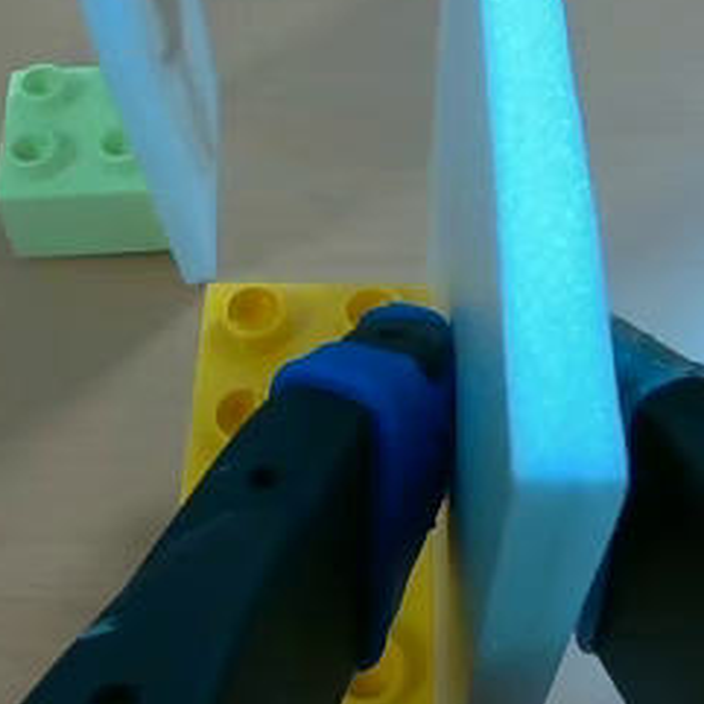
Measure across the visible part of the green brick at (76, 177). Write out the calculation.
Real size ≈ 3.3 cm
Endpoints: (69, 69), (81, 253)
Size in pixels = sqrt((81 - 69)^2 + (253 - 69)^2) = 184 px
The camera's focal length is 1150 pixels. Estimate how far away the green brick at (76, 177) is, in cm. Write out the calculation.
Depth = focal length * real size / size in pixels = 1150 * 3.3 / 184 = 20.6 cm
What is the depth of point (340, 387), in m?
0.11
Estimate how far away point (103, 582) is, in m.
0.18
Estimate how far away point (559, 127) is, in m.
0.09
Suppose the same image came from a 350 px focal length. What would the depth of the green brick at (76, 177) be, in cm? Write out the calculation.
Depth = focal length * real size / size in pixels = 350 * 3.3 / 184 = 6.3 cm
